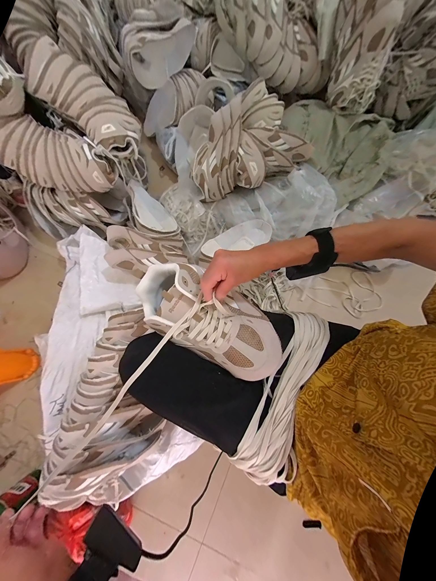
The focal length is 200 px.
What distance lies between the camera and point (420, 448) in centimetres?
19.3

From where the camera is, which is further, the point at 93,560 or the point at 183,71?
the point at 183,71

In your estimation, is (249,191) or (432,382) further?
(249,191)

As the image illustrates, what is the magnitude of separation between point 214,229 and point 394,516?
2.496ft

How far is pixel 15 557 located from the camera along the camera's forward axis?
0.674 ft

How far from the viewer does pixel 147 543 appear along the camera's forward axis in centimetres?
52.5

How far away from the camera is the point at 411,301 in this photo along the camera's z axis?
2.351 ft

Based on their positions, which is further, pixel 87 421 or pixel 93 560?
pixel 87 421

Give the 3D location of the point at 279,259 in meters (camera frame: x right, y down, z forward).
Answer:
(0.091, -0.046, 0.291)

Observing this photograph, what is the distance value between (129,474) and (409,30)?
170.4cm

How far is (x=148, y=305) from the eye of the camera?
0.371 meters

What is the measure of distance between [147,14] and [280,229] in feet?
2.588

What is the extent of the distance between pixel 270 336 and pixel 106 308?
0.560 metres

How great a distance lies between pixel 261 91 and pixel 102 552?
1.104 metres

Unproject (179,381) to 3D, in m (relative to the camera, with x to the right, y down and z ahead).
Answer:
(-0.063, 0.148, 0.322)

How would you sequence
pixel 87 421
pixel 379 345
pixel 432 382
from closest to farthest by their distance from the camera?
pixel 432 382
pixel 379 345
pixel 87 421

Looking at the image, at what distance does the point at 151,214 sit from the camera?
0.749m

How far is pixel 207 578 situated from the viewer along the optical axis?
21.27 inches

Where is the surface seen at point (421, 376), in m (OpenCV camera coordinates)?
(0.212, 0.089, 0.206)

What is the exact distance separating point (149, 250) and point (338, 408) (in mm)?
573

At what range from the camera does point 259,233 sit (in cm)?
72.5

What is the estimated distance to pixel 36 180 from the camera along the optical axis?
62.7cm

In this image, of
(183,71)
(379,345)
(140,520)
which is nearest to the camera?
(379,345)
